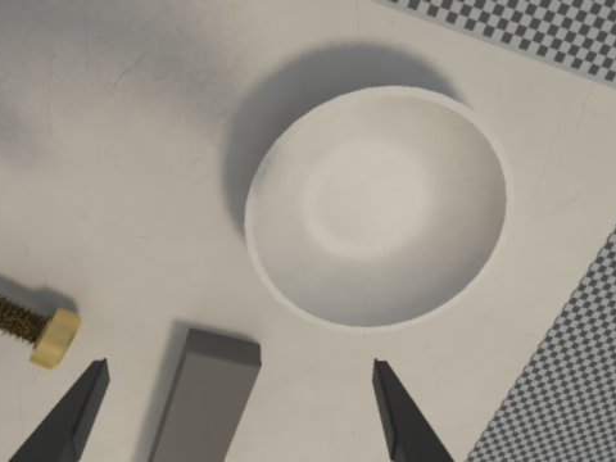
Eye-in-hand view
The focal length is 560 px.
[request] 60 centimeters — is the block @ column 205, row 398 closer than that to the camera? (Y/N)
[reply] Y
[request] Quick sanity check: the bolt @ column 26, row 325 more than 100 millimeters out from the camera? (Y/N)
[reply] Y
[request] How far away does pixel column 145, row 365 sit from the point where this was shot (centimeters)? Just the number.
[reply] 25.0
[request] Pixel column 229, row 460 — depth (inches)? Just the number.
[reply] 11.1
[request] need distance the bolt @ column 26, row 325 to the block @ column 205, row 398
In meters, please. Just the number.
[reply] 0.080
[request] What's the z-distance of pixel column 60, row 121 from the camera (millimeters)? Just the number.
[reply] 198
